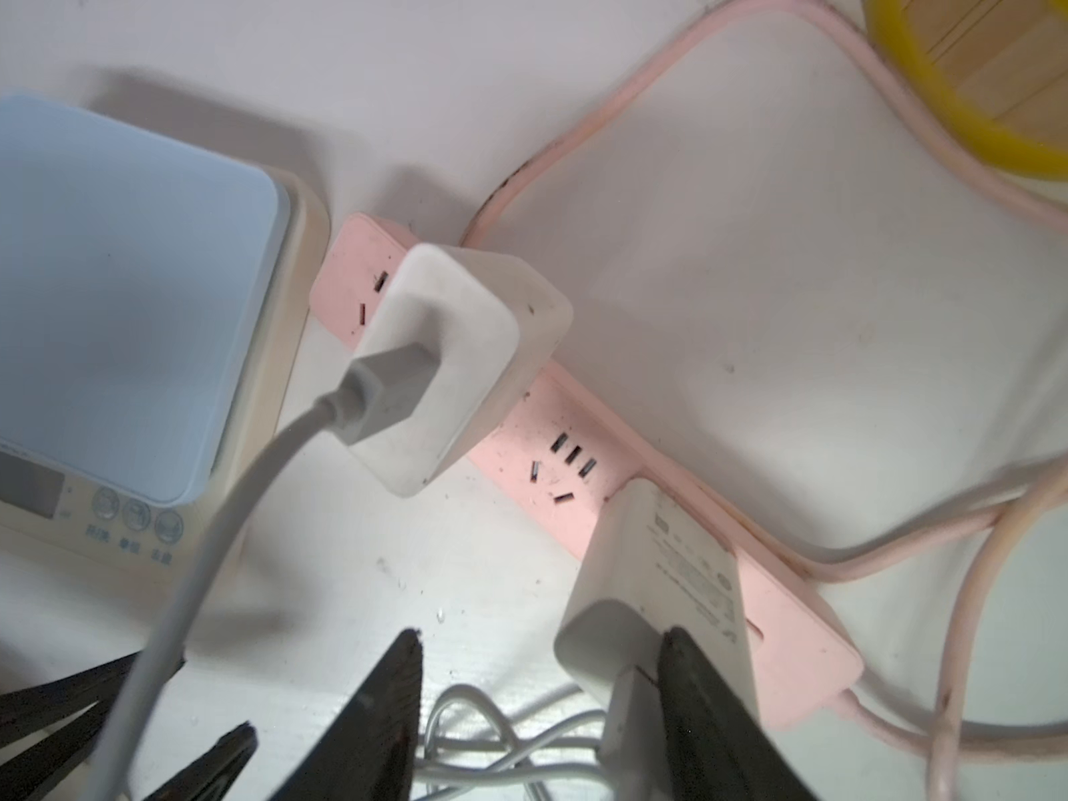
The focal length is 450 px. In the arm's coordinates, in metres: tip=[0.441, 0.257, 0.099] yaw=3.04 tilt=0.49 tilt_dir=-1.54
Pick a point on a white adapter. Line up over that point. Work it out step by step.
White adapter: pixel (657, 579)
Going straight down, the gripper lands at: (541, 651)
Error right in the picture: about 0.026 m
Error up in the picture: about 0.011 m
Picture right, in the arm's axes = (cos(yaw), sin(yaw)) = (cos(3.04), sin(3.04)) = (-0.995, 0.101)
Picture up, in the arm's axes = (-sin(yaw), cos(yaw)) = (-0.101, -0.995)
Move = error right * picture right + error up * picture up = 0.026 * (-0.995, 0.101) + 0.011 * (-0.101, -0.995) = (-0.027, -0.008) m
New position = tip + move = (0.441, 0.257) + (-0.027, -0.008) = (0.414, 0.249) m
Distance to move = sqrt((-0.027)^2 + (-0.008)^2) = 0.028 m
Lined up to begin with (within 0.02 m)? 0.028 >= 0.02, so no
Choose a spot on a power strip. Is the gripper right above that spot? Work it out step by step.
Power strip: pixel (564, 452)
Going straight down, the gripper lands at: (541, 651)
Error right in the picture: about 0.004 m
Error up in the picture: about 0.035 m
Picture right, in the arm's axes = (cos(yaw), sin(yaw)) = (cos(3.04), sin(3.04)) = (-0.995, 0.101)
Picture up, in the arm's axes = (-sin(yaw), cos(yaw)) = (-0.101, -0.995)
Move = error right * picture right + error up * picture up = 0.004 * (-0.995, 0.101) + 0.035 * (-0.101, -0.995) = (-0.008, -0.034) m
New position = tip + move = (0.441, 0.257) + (-0.008, -0.034) = (0.433, 0.223) m
Distance to move = sqrt((-0.008)^2 + (-0.034)^2) = 0.035 m
Lined up (within 0.02 m)? 0.035 >= 0.02, so no
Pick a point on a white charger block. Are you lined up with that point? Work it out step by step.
White charger block: pixel (470, 304)
Going straight down, the gripper lands at: (541, 651)
Error right in the picture: about -0.016 m
Error up in the picture: about 0.069 m
Picture right, in the arm's axes = (cos(yaw), sin(yaw)) = (cos(3.04), sin(3.04)) = (-0.995, 0.101)
Picture up, in the arm's axes = (-sin(yaw), cos(yaw)) = (-0.101, -0.995)
Move = error right * picture right + error up * picture up = -0.016 * (-0.995, 0.101) + 0.069 * (-0.101, -0.995) = (0.009, -0.070) m
New position = tip + move = (0.441, 0.257) + (0.009, -0.070) = (0.450, 0.187) m
Distance to move = sqrt(0.009^2 + (-0.070)^2) = 0.071 m
Lined up (within 0.02 m)? 0.071 >= 0.02, so no
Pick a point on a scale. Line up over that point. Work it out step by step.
Scale: pixel (83, 468)
Going straight down, the gripper lands at: (541, 651)
Error right in the picture: about -0.171 m
Error up in the picture: about 0.026 m
Picture right, in the arm's axes = (cos(yaw), sin(yaw)) = (cos(3.04), sin(3.04)) = (-0.995, 0.101)
Picture up, in the arm's axes = (-sin(yaw), cos(yaw)) = (-0.101, -0.995)
Move = error right * picture right + error up * picture up = -0.171 * (-0.995, 0.101) + 0.026 * (-0.101, -0.995) = (0.168, -0.043) m
New position = tip + move = (0.441, 0.257) + (0.168, -0.043) = (0.609, 0.214) m
Distance to move = sqrt(0.168^2 + (-0.043)^2) = 0.173 m
Lined up to begin with (within 0.02 m)? 0.173 >= 0.02, so no
